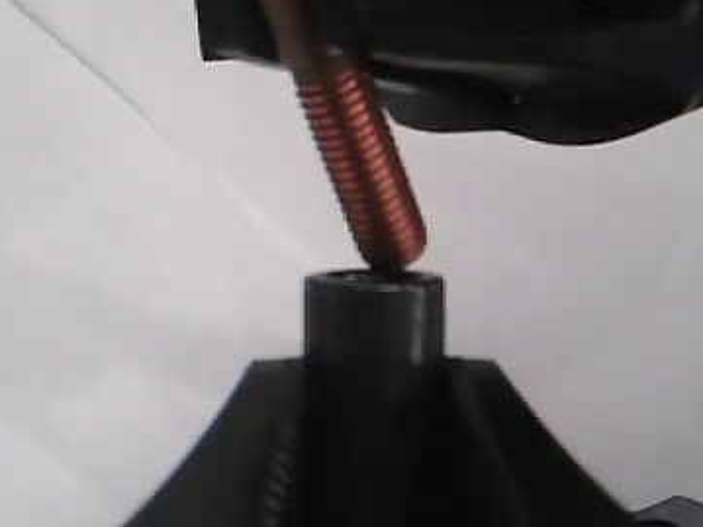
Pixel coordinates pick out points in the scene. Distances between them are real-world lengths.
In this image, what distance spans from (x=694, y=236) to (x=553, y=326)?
130 mm

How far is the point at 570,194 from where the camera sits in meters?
0.731

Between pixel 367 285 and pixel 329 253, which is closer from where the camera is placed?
pixel 367 285

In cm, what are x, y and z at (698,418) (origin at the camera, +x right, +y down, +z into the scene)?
(27.1, 12.0, 77.3)

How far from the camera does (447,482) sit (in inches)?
4.37

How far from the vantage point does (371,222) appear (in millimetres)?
124

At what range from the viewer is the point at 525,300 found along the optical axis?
773 mm

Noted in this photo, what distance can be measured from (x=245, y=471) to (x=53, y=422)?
1.438 ft

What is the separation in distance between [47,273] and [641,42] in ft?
1.622

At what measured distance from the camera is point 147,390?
0.563 meters

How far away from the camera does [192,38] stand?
749mm

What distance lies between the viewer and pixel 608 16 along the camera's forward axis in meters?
0.136

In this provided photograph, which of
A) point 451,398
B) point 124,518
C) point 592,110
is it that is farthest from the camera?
point 124,518

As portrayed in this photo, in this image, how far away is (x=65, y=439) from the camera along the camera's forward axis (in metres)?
0.499

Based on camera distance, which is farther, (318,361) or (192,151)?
(192,151)

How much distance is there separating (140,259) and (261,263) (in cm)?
12.4

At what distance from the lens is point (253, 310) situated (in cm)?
69.5

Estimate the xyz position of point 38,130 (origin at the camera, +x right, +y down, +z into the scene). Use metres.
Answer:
(-0.219, -0.093, 0.674)

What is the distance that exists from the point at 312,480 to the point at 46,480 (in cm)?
39.2

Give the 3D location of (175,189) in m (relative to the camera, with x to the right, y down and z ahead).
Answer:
(-0.135, -0.057, 0.740)

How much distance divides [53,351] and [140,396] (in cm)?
5.4

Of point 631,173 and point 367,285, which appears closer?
point 367,285

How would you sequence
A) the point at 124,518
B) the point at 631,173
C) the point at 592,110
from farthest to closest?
the point at 631,173, the point at 124,518, the point at 592,110
